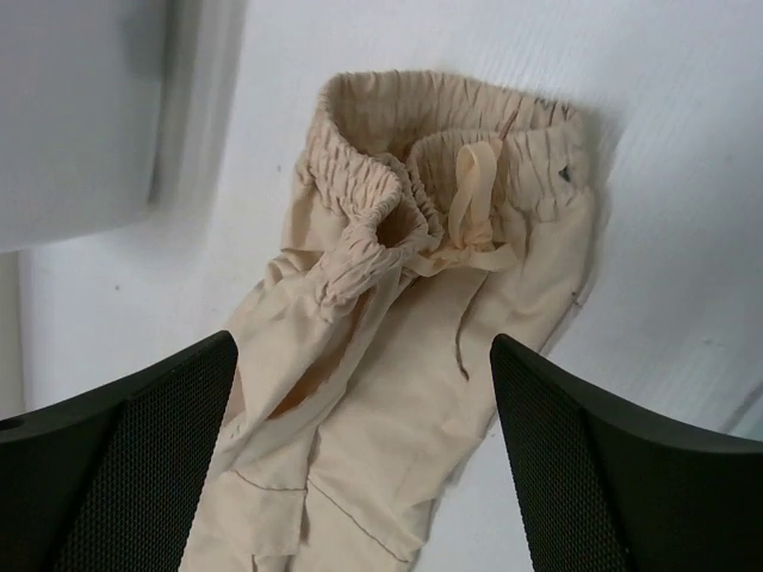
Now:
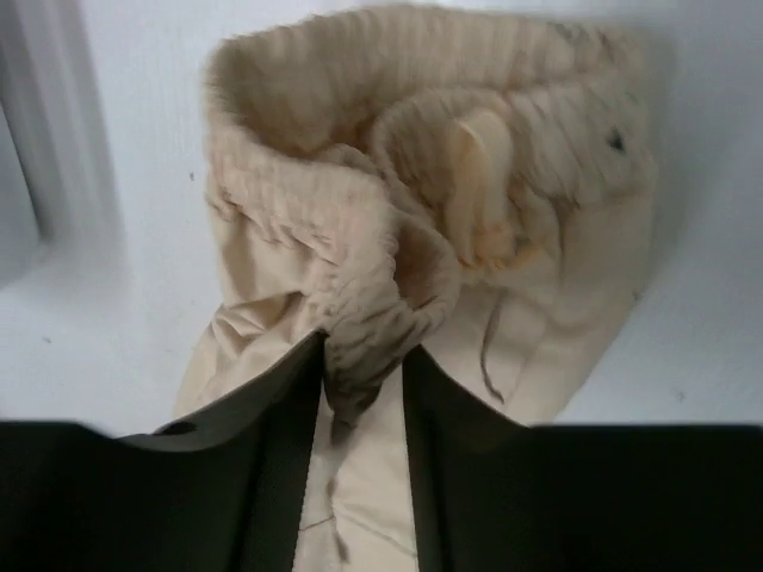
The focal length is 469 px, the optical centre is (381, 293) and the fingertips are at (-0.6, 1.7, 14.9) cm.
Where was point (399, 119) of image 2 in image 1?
[430, 142]
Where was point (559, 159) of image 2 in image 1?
[528, 180]
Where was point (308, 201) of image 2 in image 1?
[354, 182]
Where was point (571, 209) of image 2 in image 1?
[535, 223]
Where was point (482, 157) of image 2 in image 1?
[475, 170]
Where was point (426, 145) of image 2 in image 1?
[446, 165]
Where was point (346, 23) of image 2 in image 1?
[413, 78]
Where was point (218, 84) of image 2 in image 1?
[328, 96]
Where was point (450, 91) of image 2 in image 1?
[468, 131]
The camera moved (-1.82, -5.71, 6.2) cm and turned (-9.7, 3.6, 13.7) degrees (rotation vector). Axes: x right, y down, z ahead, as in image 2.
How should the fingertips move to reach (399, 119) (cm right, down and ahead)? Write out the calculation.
Match in image 1: (430, 142)
Lens distortion: small
Corrected for the turn = (430, 142) rotated by (9.7, -3.6, -13.7) degrees = (353, 45)
Shift in y = 45 - 119 = -74 px
Pixels from centre = 45 - 293 = -248 px
Depth = (focal length * move down - pixels from centre * move ahead) / shift = (469 * (-5.71) - (-248) * 6.2) / (-74) = (-2677.99 - (-1537.6)) / (-74) = -1140.39 / (-74) = 15.4 cm
Right of the camera = (x - centre x) * depth / focal length = (399 - 381) * 15.4 / 469 = 0.6 cm
Down from the camera = (y - centre y) * depth / focal length = (119 - 293) * 15.4 / 469 = -5.7 cm
From the fingertips = (right, down, depth) - fingertips = (0.6, -5.7, 15.4) - (-0.6, 1.7, 14.9) = (1.2, -7.4, 0.5) cm
Would closing now pinch that exact spot? no
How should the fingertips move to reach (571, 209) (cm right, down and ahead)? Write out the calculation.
Match in image 1: (535, 223)
Lens distortion: small
Corrected for the turn = (535, 223) rotated by (9.7, -3.6, -13.7) degrees = (479, 109)
Shift in y = 109 - 209 = -100 px
Pixels from centre = 109 - 293 = -184 px
Depth = (focal length * move down - pixels from centre * move ahead) / shift = (469 * (-5.71) - (-184) * 6.2) / (-100) = (-2677.99 - (-1140.8)) / (-100) = -1537.19 / (-100) = 15.4 cm
Right of the camera = (x - centre x) * depth / focal length = (571 - 381) * 15.4 / 469 = 6.2 cm
Down from the camera = (y - centre y) * depth / focal length = (209 - 293) * 15.4 / 469 = -2.8 cm
From the fingertips = (right, down, depth) - fingertips = (6.2, -2.8, 15.4) - (-0.6, 1.7, 14.9) = (6.8, -4.5, 0.5) cm
Would closing now pinch that exact spot? no
